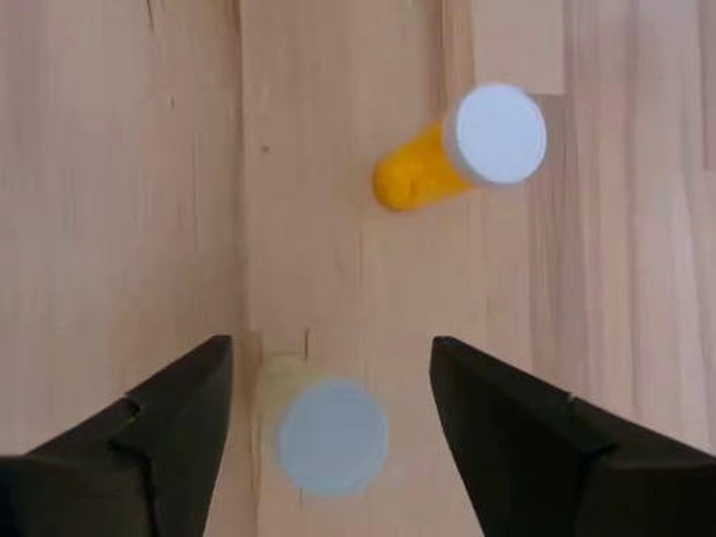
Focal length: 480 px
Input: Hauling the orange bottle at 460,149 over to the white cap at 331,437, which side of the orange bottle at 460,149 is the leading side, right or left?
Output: left
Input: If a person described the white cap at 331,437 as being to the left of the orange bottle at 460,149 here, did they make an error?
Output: no
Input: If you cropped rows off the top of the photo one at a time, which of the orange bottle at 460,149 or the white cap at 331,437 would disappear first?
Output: the orange bottle
